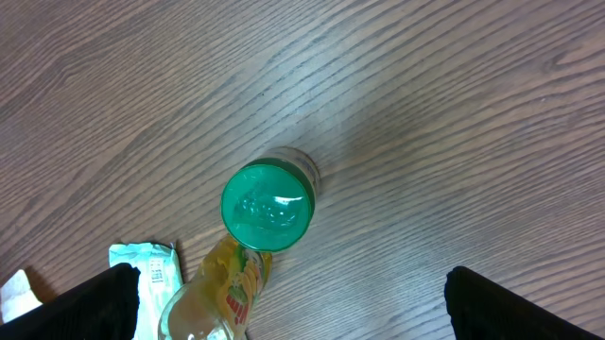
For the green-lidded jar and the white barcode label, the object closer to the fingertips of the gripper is the green-lidded jar.
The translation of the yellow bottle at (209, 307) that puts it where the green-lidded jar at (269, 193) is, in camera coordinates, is 4 cm to the right, 8 cm up and 0 cm back.
